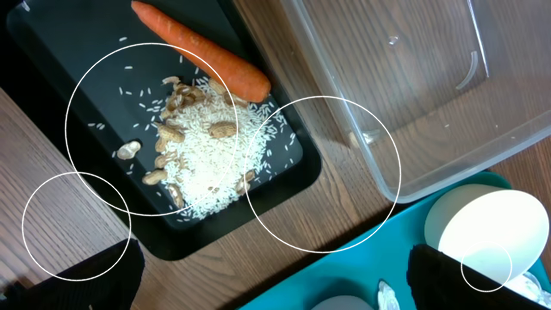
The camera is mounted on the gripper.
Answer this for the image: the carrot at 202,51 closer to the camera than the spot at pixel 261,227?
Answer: Yes.
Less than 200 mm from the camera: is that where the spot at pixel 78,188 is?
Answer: No.
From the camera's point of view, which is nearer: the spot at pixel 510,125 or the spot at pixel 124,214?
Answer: spot at pixel 124,214
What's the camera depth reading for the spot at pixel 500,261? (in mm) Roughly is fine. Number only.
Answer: 323
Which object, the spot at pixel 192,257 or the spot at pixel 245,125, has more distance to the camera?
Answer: spot at pixel 192,257
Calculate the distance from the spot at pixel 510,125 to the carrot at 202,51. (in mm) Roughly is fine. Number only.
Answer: 335
